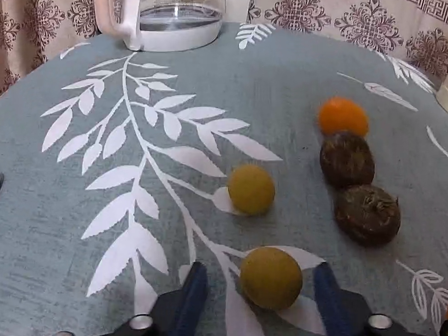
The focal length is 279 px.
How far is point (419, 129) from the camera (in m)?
0.262
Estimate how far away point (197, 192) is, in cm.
15.9
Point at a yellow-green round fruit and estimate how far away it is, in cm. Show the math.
Position in the image: (270, 278)
Edges: (239, 267), (300, 289)
Apparent size = √((300 - 239)² + (289 - 267)²) = 65 px
Physical size ≈ 2.8 cm
Distance = focal length × physical size / apparent size = 279 × 2.8 / 65 = 12.0 cm
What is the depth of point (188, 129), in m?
0.196
